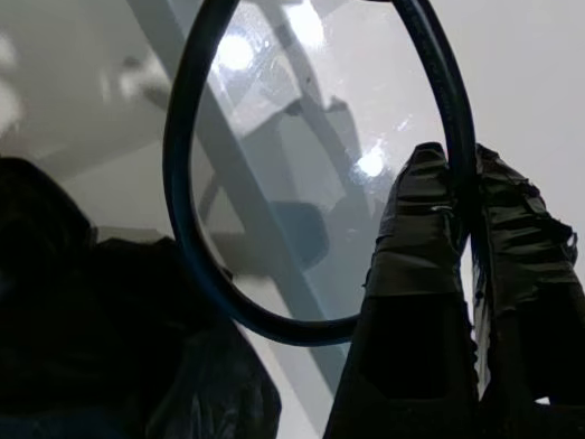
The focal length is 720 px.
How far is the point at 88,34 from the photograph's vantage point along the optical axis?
288mm

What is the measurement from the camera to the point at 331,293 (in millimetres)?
316

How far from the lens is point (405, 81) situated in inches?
11.39

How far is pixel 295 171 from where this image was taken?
11.85 inches

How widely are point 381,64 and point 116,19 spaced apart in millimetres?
103

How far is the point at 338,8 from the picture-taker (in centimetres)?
28.2

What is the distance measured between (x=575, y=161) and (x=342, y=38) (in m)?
0.10

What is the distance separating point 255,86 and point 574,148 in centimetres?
12.7

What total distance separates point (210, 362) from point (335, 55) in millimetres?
127

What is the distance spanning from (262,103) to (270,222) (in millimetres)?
50

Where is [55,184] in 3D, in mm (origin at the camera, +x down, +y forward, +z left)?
(-13, 286, 88)

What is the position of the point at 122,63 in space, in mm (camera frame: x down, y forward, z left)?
(-61, 292, 65)

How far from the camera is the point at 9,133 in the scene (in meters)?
0.29

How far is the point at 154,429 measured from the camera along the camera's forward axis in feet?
0.83

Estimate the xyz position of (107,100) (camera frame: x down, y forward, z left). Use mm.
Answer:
(-47, 295, 71)

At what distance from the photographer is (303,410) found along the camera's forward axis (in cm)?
34.1

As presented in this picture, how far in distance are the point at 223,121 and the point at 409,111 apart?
7.5 centimetres

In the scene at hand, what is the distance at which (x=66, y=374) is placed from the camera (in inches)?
9.41
